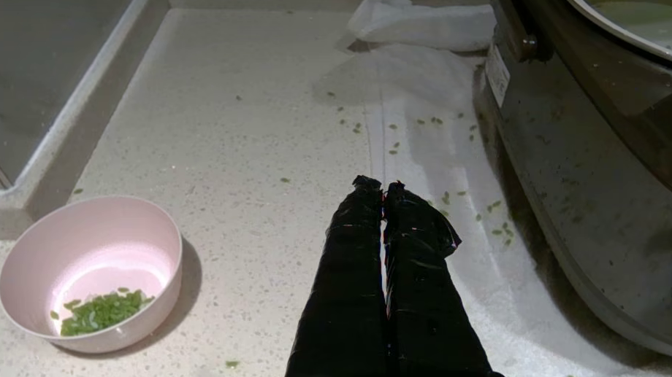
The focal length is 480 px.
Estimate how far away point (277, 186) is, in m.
0.427
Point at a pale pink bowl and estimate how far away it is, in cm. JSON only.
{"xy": [101, 246], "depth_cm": 36.9}
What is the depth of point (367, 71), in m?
0.543
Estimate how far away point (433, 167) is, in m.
0.442
